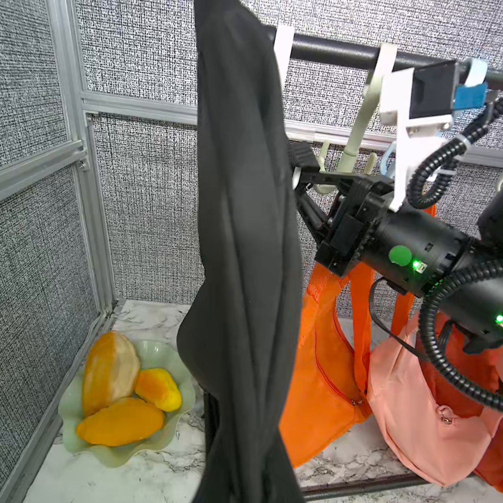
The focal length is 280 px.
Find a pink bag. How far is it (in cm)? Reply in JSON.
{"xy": [439, 442], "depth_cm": 46.8}
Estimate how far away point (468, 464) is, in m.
0.450
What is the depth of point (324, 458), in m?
0.504
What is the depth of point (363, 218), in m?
0.200
